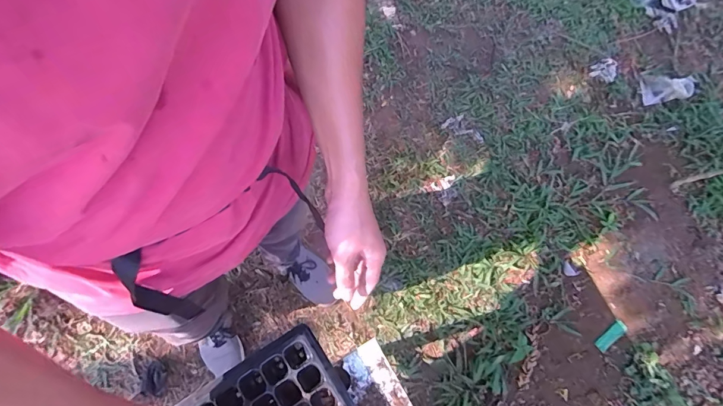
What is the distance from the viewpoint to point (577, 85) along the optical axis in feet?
4.65

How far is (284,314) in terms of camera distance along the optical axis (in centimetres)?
122.8

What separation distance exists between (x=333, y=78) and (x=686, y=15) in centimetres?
169.5

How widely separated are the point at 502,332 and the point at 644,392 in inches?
13.98

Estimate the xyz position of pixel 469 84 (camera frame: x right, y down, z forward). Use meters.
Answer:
(0.384, -0.422, 1.446)

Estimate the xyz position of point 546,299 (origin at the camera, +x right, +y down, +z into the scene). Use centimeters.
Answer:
(53.7, 28.0, 117.6)

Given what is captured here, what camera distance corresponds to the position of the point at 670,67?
1.43 meters

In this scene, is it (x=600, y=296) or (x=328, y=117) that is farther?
(x=600, y=296)

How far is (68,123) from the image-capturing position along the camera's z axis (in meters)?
0.19

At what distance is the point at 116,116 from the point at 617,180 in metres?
1.41

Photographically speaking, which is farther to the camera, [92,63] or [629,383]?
[629,383]

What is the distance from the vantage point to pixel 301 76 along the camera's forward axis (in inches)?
16.01

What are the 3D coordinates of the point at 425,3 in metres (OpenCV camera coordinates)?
(0.245, -0.764, 1.556)

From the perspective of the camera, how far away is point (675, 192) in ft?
4.01

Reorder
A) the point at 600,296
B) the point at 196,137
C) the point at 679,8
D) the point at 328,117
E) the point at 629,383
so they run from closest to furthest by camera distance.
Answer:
the point at 196,137 → the point at 328,117 → the point at 629,383 → the point at 600,296 → the point at 679,8

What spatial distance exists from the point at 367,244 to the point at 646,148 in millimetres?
1263

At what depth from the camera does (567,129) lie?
135.1 cm

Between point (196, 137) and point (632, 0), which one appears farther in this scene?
point (632, 0)

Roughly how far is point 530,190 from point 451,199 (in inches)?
9.81

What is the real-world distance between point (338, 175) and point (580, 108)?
1.25m

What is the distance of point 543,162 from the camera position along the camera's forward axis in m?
1.33

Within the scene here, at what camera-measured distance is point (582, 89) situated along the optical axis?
141.5 cm

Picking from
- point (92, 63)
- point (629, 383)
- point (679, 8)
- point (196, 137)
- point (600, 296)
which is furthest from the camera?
point (679, 8)
